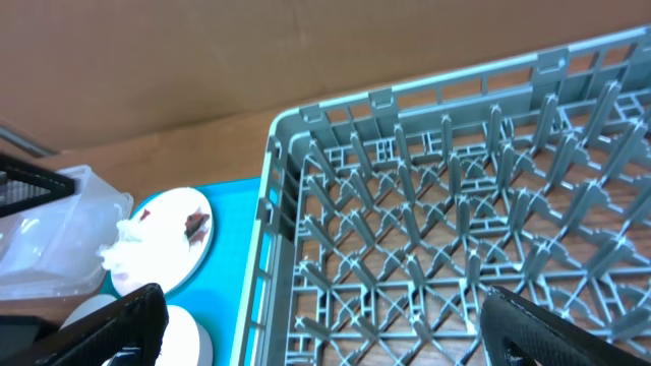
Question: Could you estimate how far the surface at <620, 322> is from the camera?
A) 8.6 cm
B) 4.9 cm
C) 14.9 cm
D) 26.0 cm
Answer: D)

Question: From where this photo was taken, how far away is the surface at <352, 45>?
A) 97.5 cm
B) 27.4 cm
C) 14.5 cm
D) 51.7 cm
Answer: D)

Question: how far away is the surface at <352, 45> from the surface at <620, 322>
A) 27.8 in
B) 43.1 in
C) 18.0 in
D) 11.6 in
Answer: C)

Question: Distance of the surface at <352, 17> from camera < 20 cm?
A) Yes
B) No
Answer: B)

